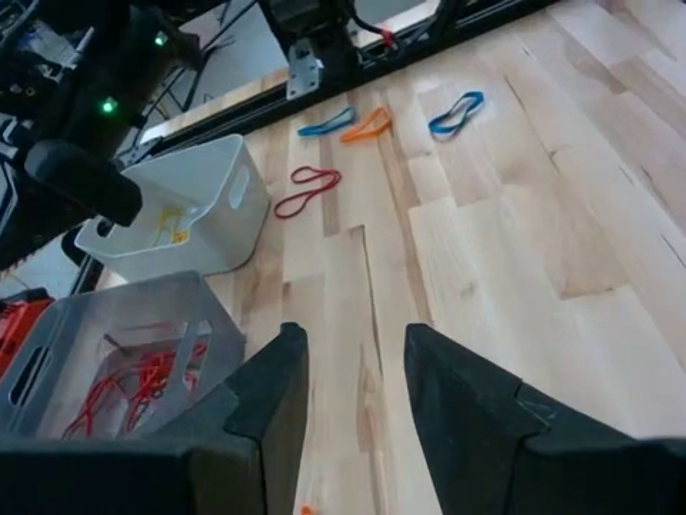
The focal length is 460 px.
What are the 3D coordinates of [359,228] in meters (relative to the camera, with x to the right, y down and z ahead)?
(0.015, -0.028, 0.456)

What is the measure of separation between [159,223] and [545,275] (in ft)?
1.534

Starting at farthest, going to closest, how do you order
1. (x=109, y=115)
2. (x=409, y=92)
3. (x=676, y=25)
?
1. (x=409, y=92)
2. (x=676, y=25)
3. (x=109, y=115)

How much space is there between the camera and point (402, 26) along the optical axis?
68.6 cm

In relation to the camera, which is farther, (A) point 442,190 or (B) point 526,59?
(B) point 526,59

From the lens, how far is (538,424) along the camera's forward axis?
0.063 meters

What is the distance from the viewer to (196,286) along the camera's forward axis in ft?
1.254

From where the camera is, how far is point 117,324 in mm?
448

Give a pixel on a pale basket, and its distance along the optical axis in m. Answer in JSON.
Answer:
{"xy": [176, 213], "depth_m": 0.602}

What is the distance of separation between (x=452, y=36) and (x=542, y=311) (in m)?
0.432

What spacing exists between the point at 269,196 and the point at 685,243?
0.398m

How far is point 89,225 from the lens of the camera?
1.722 ft

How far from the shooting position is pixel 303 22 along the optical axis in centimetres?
58.9

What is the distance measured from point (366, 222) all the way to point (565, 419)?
0.397 metres

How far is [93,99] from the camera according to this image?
11.79 inches

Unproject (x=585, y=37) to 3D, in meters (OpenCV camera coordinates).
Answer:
(0.263, -0.239, 0.520)

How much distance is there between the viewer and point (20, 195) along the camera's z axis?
0.289 meters

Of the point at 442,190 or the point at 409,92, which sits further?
the point at 409,92
